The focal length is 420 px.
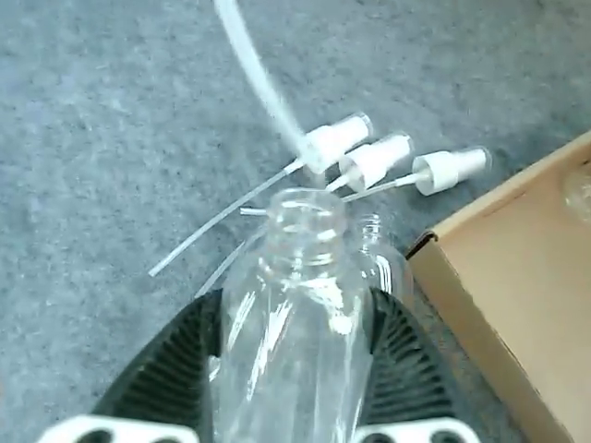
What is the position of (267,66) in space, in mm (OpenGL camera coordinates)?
(-25, 99, -267)

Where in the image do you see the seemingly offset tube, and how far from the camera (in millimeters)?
[258,78], 262 millimeters

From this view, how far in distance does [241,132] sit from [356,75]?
8.7 centimetres

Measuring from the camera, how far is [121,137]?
23.3cm

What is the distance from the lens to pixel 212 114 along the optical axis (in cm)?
24.7

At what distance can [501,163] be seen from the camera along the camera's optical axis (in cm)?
25.9

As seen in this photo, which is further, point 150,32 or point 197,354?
point 150,32

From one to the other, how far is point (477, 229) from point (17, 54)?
28.8 cm

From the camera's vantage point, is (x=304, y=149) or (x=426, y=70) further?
(x=426, y=70)

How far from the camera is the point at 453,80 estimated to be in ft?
0.922

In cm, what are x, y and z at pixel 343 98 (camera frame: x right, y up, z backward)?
(2.4, 7.8, -26.4)

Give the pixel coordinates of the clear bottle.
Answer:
[287, 369]

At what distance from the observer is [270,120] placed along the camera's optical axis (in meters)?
0.251

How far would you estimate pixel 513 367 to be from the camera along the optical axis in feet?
0.576

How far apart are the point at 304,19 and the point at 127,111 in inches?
5.26

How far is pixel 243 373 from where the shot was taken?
0.375ft

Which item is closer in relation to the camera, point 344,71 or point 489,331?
point 489,331

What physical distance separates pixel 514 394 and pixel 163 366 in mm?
162

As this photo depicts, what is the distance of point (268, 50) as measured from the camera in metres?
0.272
